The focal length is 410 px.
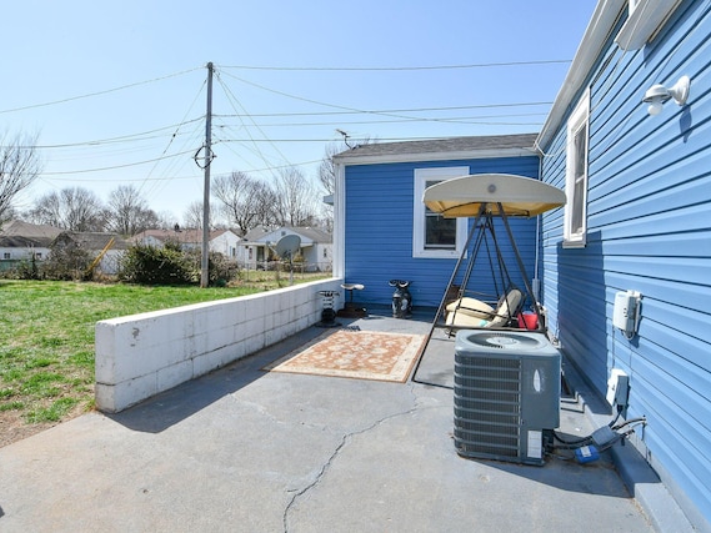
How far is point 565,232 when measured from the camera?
5.02 meters

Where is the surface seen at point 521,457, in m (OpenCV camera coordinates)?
(1.10, 1.26, 2.66)

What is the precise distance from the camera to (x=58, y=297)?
10.1m

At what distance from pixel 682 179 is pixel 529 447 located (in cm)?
184

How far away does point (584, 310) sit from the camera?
4.09 m

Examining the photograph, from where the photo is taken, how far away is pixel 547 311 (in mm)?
6543

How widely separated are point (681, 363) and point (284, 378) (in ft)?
11.3

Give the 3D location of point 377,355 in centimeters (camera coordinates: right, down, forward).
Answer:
(30, 116, 534)

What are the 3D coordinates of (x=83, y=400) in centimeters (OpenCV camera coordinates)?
(-235, 116, 366)

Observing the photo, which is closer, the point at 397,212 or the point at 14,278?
the point at 397,212

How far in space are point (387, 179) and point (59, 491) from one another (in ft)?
24.3

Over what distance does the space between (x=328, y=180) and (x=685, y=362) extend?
36131 millimetres

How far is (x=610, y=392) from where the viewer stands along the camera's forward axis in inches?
116

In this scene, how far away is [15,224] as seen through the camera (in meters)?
36.4

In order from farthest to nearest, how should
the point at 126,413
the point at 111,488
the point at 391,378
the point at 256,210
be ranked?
the point at 256,210 → the point at 391,378 → the point at 126,413 → the point at 111,488

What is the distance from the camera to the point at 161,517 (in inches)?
84.1

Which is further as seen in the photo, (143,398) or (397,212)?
(397,212)

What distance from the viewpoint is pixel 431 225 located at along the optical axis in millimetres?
8556

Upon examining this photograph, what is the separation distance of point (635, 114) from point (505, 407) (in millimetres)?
2279

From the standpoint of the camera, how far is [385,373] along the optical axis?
4.58 meters

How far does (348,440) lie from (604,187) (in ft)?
10.1

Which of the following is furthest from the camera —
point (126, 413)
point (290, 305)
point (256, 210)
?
point (256, 210)

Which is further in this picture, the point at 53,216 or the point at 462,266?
the point at 53,216
